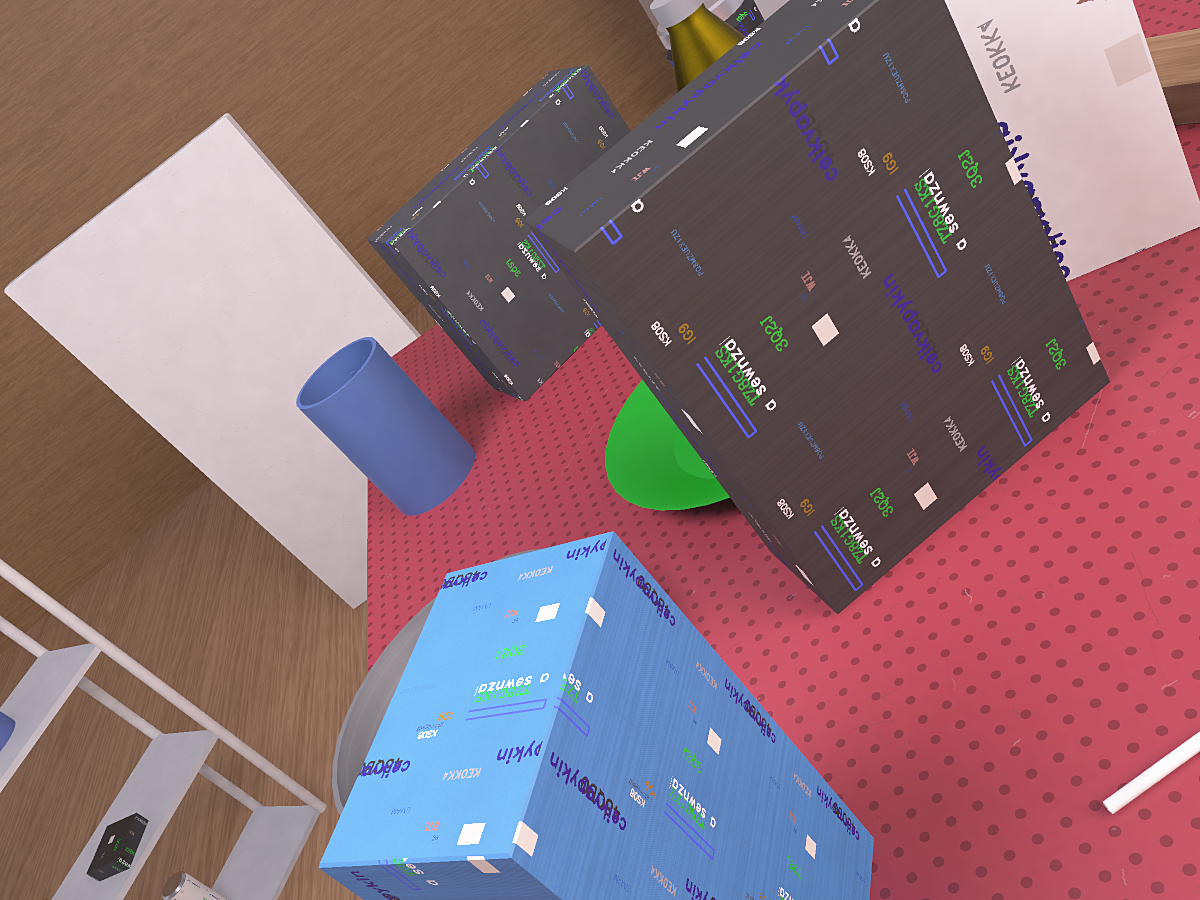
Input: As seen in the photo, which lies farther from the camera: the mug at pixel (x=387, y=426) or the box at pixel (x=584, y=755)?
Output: The mug
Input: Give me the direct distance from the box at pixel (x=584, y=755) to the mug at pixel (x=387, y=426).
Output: 18.9 inches
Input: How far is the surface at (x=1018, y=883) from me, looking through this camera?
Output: 13.3 inches
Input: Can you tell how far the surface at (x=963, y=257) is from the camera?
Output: 16.3 inches
